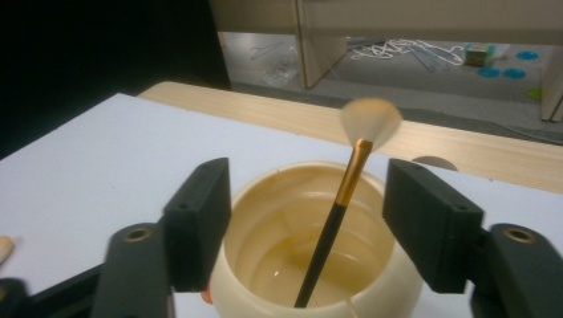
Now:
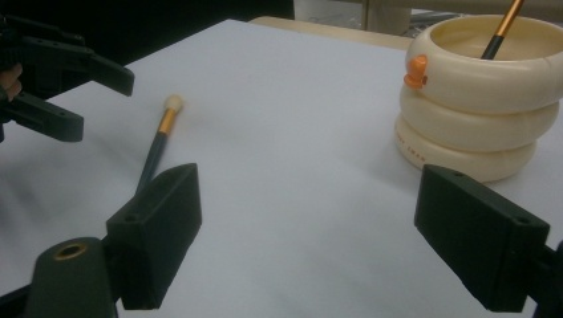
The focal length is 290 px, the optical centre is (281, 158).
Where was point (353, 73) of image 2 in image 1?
[233, 176]
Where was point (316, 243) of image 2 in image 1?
out of view
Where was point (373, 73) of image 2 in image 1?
[255, 175]
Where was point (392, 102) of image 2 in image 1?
hidden
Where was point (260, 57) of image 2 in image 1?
[135, 153]
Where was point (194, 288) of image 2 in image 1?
out of view
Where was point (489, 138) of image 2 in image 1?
out of view
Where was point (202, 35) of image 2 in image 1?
[80, 119]
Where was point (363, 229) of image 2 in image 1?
out of view
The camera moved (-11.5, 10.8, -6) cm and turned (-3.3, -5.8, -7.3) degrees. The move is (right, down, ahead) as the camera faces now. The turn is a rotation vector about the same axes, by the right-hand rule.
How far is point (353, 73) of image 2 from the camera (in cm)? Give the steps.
In image 1: (233, 176)
Lens distortion: small
Without the rotation = (233, 176) rotated by (3.3, 5.8, 7.3) degrees = (262, 155)
Shift in x = 262 − 353 = -91 px
Pixels from centre = 262 − 281 = -19 px
Depth = (focal length × move right − pixels from centre × move ahead) / shift = (290 × (-11.5) − (-19) × (-6)) / (-91) = (-3335 − 114) / (-91) = -3449 / (-91) = 37.9 cm
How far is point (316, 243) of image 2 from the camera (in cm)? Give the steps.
In image 1: out of view, so can't triangulate
Depth ≈ 20.6 cm
